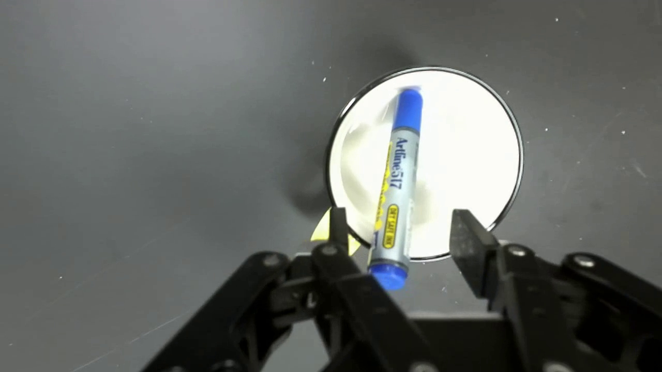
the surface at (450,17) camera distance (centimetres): 24.6
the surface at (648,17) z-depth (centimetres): 25.1
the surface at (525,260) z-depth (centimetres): 11.9
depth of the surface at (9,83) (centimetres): 24.2
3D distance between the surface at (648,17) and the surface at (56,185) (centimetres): 41.2
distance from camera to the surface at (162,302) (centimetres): 28.3
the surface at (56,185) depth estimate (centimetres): 25.9
